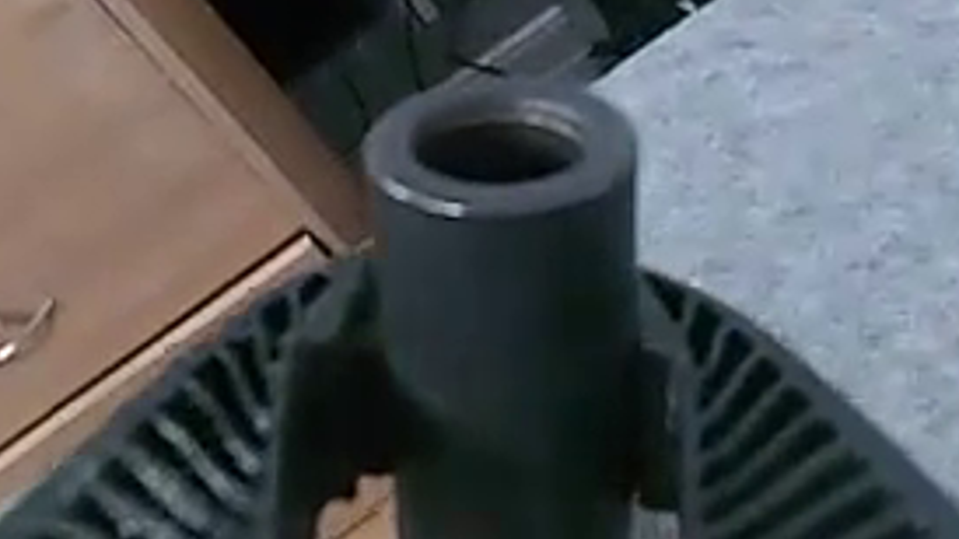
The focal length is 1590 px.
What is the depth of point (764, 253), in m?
0.46
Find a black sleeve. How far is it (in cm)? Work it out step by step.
Location: (502, 330)
Edges: (383, 341), (638, 341)
Span in pixels = 638 − 383 = 255 px
Real span ≈ 1.9 cm
Distance from the camera = focal length × real span ÷ span in pixels = 1590 × 1.9 ÷ 255 = 11.8 cm
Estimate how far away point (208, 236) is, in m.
1.32
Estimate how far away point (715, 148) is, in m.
0.49
